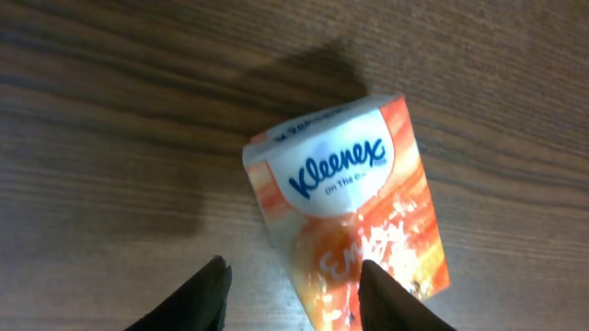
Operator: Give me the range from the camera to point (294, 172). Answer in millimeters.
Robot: 84 mm
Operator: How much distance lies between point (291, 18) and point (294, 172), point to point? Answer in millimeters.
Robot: 55 mm
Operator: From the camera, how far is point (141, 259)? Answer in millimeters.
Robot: 107 mm
